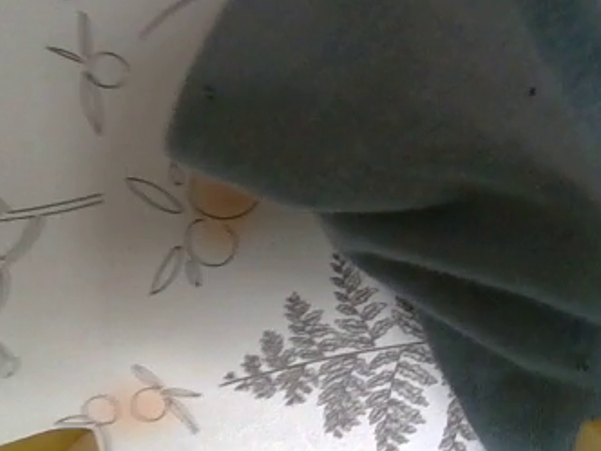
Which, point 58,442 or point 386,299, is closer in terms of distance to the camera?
point 58,442

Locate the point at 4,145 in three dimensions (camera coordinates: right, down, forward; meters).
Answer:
(-0.053, -0.014, 0.127)

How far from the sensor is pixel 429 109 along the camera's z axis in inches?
4.28

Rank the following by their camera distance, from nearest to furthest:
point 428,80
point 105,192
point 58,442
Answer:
point 58,442 → point 428,80 → point 105,192

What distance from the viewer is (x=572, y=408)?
0.13m

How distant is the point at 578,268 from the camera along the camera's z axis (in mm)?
117

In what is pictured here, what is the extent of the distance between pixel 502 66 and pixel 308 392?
72 mm

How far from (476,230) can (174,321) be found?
59mm

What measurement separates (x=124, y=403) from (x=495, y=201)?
0.08 m

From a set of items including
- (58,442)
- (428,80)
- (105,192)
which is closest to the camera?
(58,442)

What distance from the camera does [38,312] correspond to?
13.2 cm

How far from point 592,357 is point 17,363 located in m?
0.10

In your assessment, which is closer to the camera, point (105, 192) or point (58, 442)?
point (58, 442)

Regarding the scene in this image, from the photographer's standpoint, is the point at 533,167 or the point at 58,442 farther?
the point at 533,167

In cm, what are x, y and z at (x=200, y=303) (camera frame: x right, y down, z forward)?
(-1.9, 1.5, 13.5)

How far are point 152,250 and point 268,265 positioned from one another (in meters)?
0.02

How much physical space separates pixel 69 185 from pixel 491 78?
0.251ft

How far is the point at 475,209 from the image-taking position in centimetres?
11.6

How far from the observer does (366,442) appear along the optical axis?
0.14m

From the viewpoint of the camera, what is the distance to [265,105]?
11.1 cm

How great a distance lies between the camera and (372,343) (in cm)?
14.1

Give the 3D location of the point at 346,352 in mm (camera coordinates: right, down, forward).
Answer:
(9, 25, 140)

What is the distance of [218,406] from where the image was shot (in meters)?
0.14
